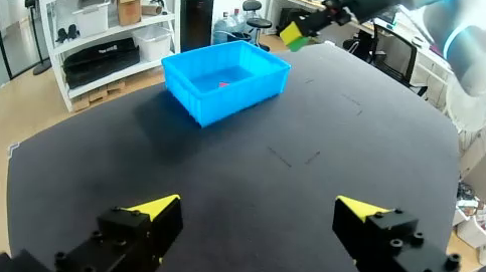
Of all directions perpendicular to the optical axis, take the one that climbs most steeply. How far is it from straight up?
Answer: 44 degrees
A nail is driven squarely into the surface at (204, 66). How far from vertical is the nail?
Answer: 84 degrees
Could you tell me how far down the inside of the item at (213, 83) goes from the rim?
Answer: 0.07m
